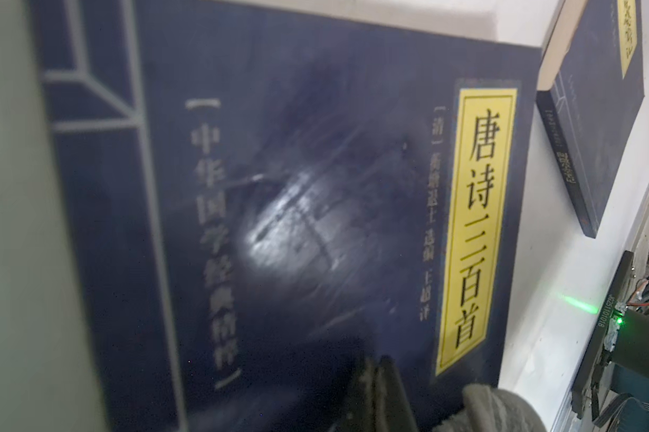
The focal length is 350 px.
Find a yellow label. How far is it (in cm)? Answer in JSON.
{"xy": [485, 117], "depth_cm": 11.0}
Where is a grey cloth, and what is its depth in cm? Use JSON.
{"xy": [499, 420], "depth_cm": 13.4}
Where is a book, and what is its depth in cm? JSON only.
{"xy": [292, 158], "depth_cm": 6.8}
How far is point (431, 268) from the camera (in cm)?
10.8
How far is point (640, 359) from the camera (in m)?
0.406
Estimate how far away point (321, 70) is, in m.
0.067
